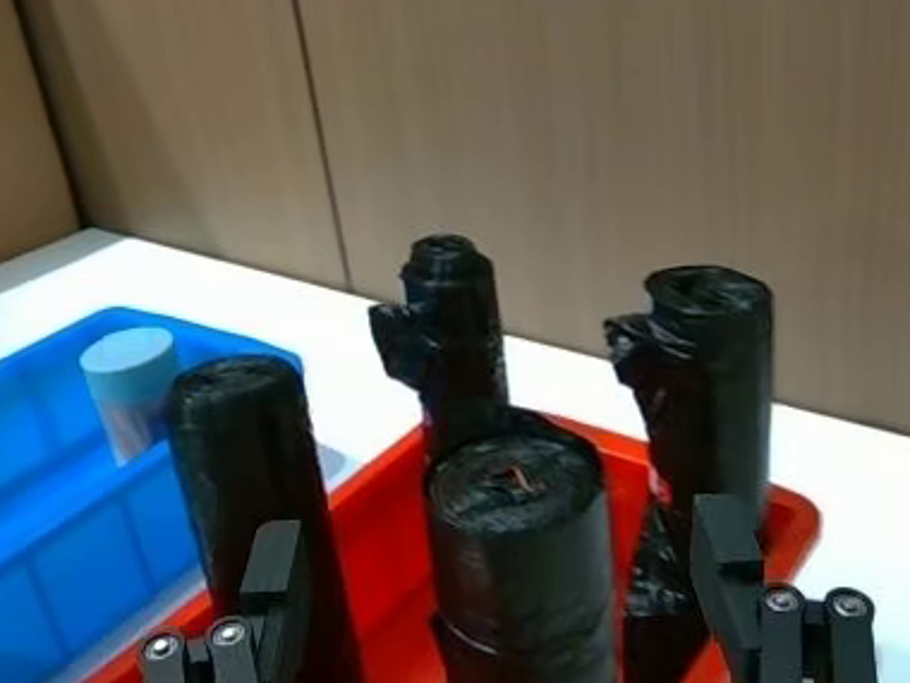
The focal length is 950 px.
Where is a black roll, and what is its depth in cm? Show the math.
Location: (516, 499)
Edges: (434, 574), (611, 566)
Span in the image = √((611 - 434)² + (574 - 566)²) = 177 px
Actual span ≈ 4.4 cm
Depth = focal length · actual span / span in the image = 950 · 4.4 / 177 = 23.6 cm
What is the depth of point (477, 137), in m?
0.619
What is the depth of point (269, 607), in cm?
14.4
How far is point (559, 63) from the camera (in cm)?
55.8
